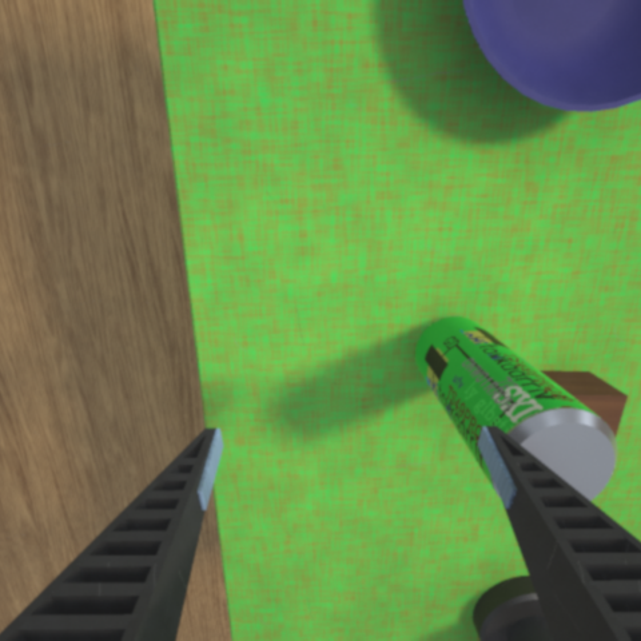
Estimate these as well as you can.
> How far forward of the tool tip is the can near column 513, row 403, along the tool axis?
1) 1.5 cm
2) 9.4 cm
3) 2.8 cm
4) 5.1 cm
3)
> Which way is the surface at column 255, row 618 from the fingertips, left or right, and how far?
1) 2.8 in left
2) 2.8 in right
1)
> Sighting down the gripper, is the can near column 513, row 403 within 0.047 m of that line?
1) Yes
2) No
2)
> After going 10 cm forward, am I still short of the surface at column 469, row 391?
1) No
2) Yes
1)
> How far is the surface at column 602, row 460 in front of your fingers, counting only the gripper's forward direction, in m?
0.009 m
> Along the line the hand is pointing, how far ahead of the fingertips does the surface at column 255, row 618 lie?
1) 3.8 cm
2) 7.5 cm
2)
